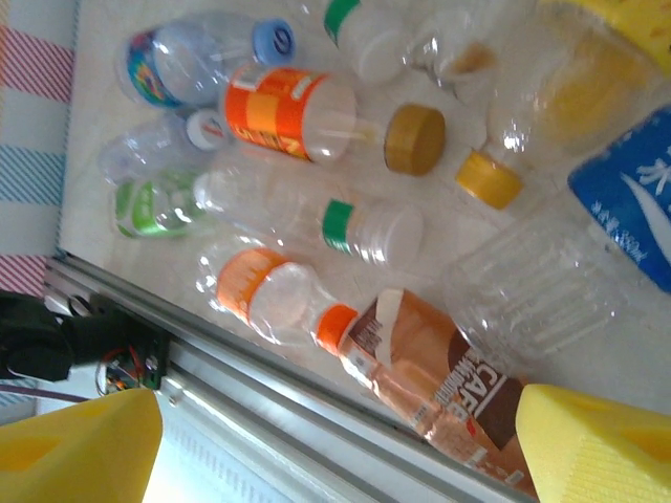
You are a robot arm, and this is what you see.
For the brown coffee bottle at pixel 440,378 versus the metal rail at pixel 263,410, the deeper object is the metal rail.
Of the spot at pixel 233,413 and the spot at pixel 585,311, the one with the larger depth is the spot at pixel 233,413.
Looking at the spot at pixel 86,42 and the spot at pixel 388,465, what sits nearer the lens is the spot at pixel 388,465.
In this photo, of the spot at pixel 630,300 and the spot at pixel 338,333, the one closer to the camera is the spot at pixel 630,300.
